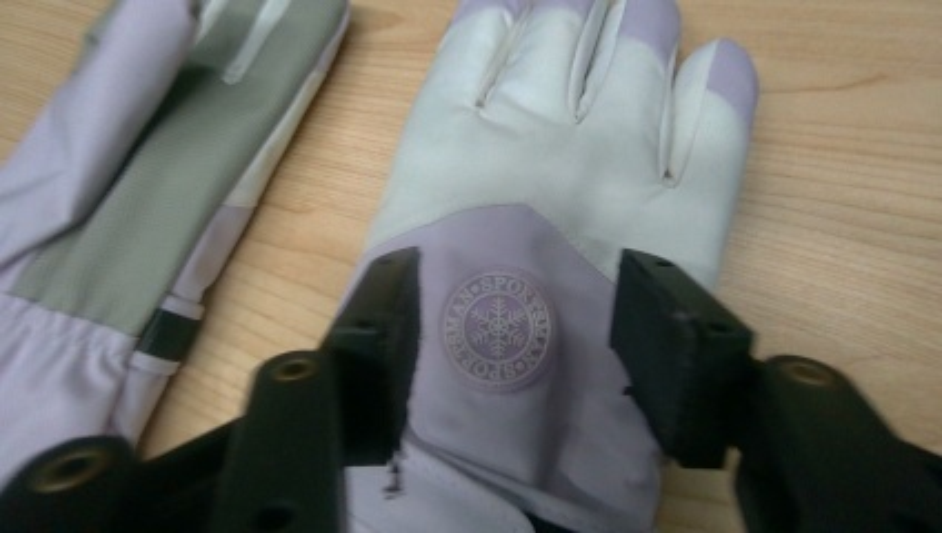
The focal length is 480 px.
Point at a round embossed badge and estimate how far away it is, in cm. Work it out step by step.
Position in the image: (498, 316)
Opposite edges: (497, 272), (497, 389)
Span in the image = 389 - 272 = 117 px
Actual span ~ 2.6 cm
Distance from the camera = focal length * actual span / span in the image = 480 * 2.6 / 117 = 10.7 cm
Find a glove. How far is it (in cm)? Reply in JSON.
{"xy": [136, 172], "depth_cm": 17.0}
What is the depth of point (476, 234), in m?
0.119
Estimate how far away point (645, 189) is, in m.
0.120
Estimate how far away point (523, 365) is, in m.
0.101
